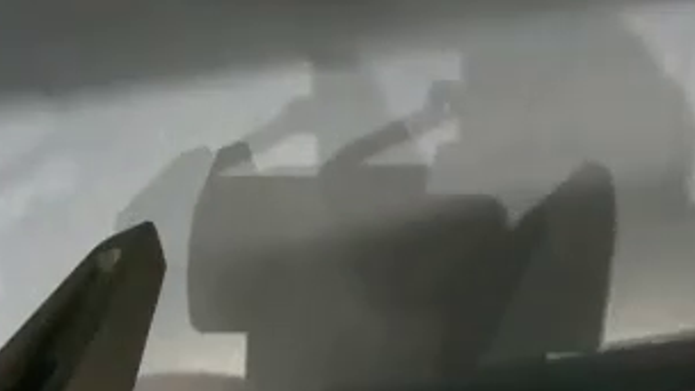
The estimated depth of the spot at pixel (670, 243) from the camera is 172 mm.
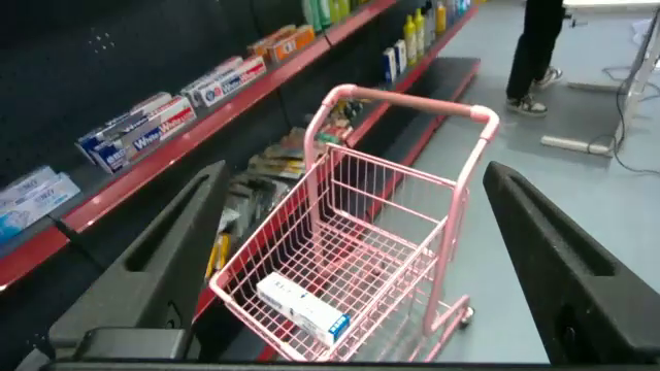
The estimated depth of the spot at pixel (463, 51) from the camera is 2671 mm.
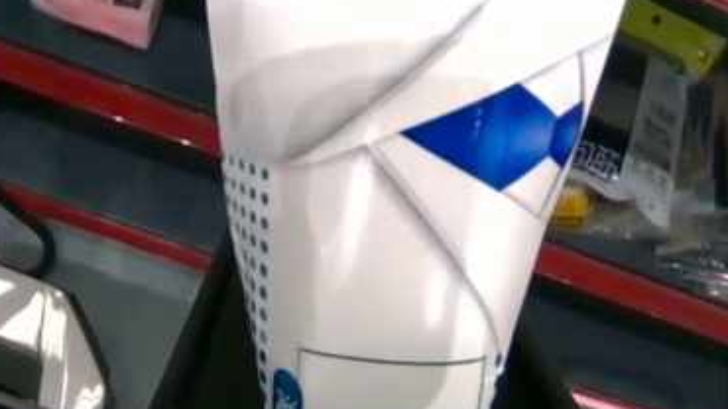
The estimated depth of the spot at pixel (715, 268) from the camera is 745 mm.
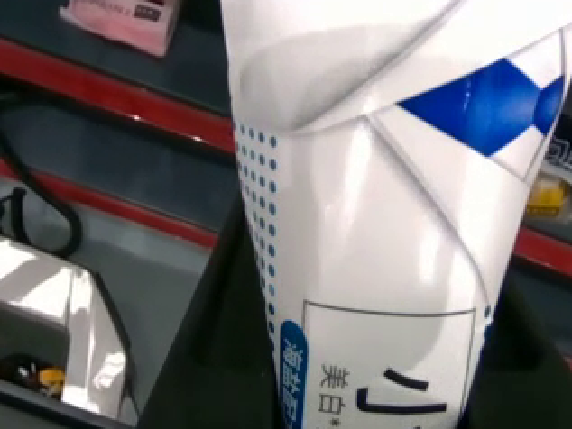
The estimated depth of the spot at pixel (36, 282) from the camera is 885 mm.
